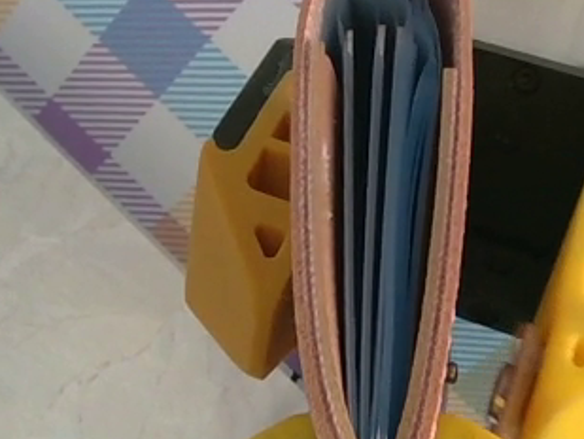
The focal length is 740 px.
Measured from the camera, the spot at 23,95 sits behind the spot at 34,313 by 25 centimeters.
Measured from the camera, the spot at 85,228 sits behind the spot at 407,305 by 63 centimeters.
Measured from the camera, the spot at 212,231 sits behind the spot at 363,93 by 4 centimeters.
The segment joining the spot at 363,93 and the spot at 237,4 has a length of 69 centimeters.
